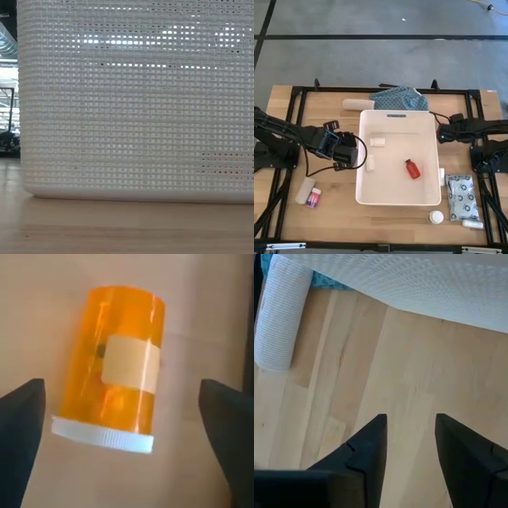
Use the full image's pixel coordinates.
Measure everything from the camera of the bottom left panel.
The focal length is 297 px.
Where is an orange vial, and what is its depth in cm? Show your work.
Location: (111, 367)
Edge pixels: (100, 445), (128, 287)
Size in pixels = √((128 - 100)² + (445 - 287)²) = 160 px
Physical size ≈ 7.4 cm
Depth = focal length · physical size / size in pixels = 297 · 7.4 / 160 = 13.7 cm
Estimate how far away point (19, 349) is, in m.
0.16
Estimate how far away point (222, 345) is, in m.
0.19
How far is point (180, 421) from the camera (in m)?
0.17
